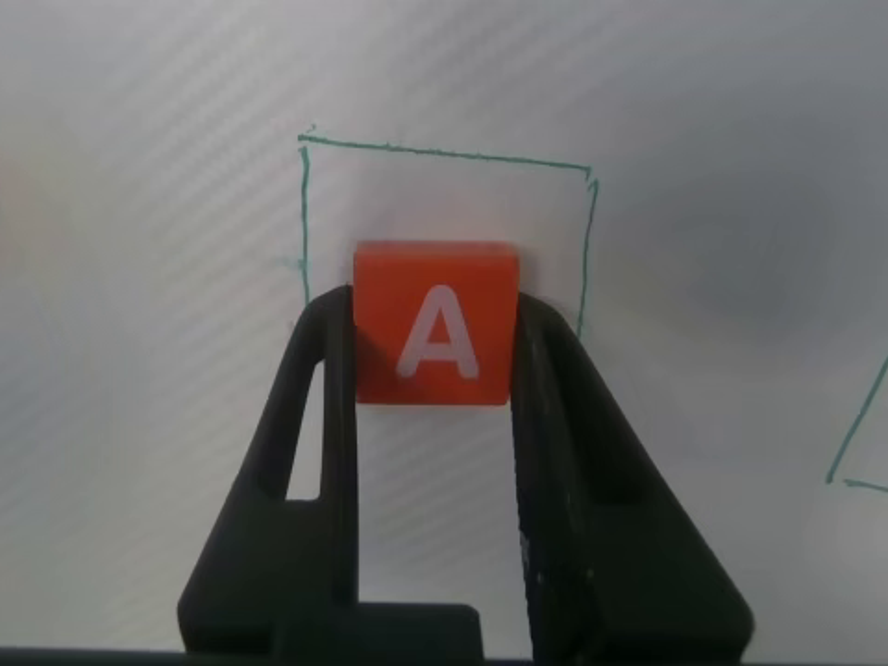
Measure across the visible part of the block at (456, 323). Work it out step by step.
Real size ≈ 3.0 cm
Endpoints: (356, 323), (515, 323)
Size in the image = 515 − 356 = 159 px
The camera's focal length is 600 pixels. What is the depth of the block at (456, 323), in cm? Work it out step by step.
Distance from the camera = focal length × real size ÷ size in the image = 600 × 3.0 ÷ 159 = 11.3 cm
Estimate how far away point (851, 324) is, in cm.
11.9
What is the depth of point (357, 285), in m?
0.111
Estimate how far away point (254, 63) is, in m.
0.111
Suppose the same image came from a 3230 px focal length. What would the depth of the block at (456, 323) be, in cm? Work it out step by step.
Distance from the camera = focal length × real size ÷ size in the image = 3230 × 3.0 ÷ 159 = 60.9 cm
